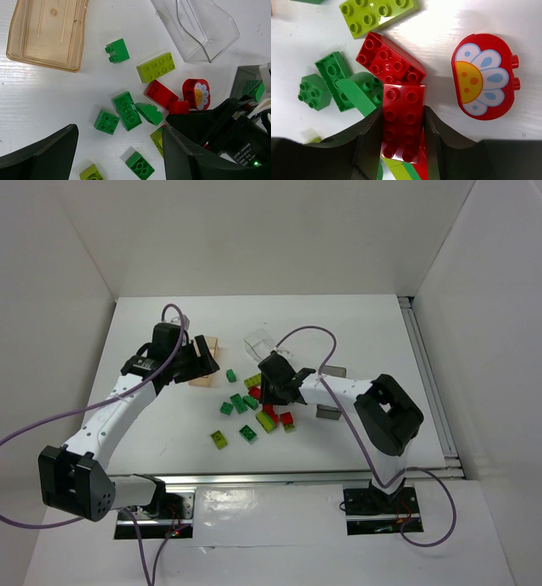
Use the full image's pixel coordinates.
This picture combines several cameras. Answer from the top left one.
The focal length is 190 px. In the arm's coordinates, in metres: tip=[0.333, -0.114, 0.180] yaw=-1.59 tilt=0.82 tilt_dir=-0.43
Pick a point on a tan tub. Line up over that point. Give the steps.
Tan tub: at (49, 28)
Spot straight below the gripper: (79, 104)
Offset right in the picture ≈ -0.040 m
Offset up in the picture ≈ 0.113 m
Picture right, in the arm's axes = (cos(yaw), sin(yaw)) = (cos(-1.59), sin(-1.59)) = (-0.019, -1.000)
Picture up, in the arm's axes = (-sin(yaw), cos(yaw)) = (1.000, -0.019)
Move = offset right × picture right + offset up × picture up = -0.040 × (-0.019, -1.000) + 0.113 × (1.000, -0.019) = (0.114, 0.038) m
Goal = tip + move = (0.333, -0.114) + (0.114, 0.038) = (0.447, -0.076) m
Length of the move = √(0.114² + 0.038²) = 0.120 m
Already lined up (within 0.02 m)? 0.120 ≥ 0.02, so no
